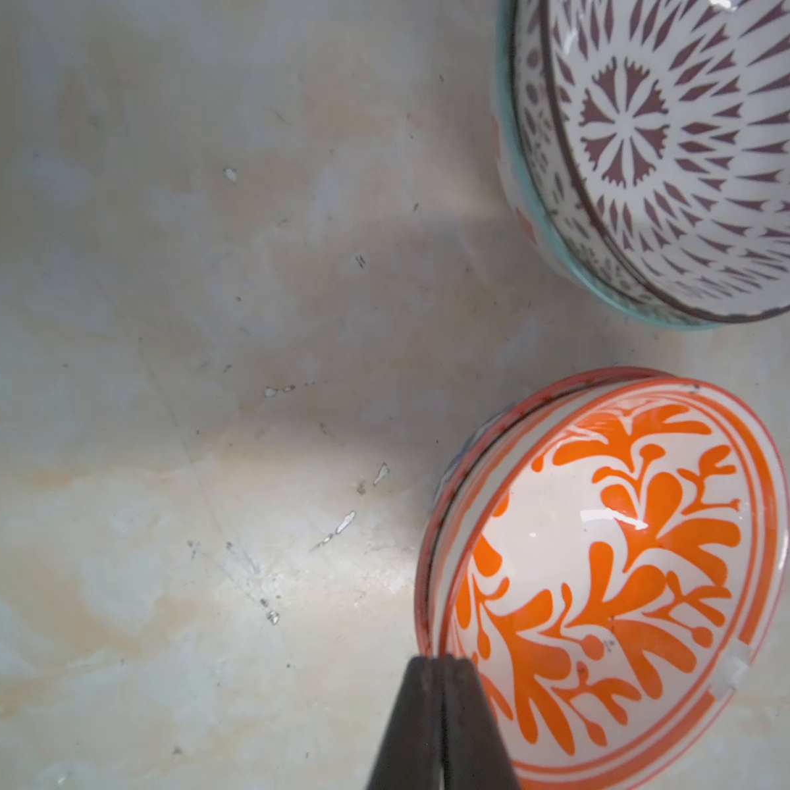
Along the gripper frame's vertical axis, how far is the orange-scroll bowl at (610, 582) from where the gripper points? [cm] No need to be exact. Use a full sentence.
In the tool frame, the vertical correction needed to align with the orange-scroll bowl at (610, 582) is 3 centimetres down.
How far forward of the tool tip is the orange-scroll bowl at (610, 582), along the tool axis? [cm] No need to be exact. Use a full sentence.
The fingertips would come level with the orange-scroll bowl at (610, 582) after a forward move of 5 centimetres.
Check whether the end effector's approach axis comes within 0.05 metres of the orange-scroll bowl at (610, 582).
No.
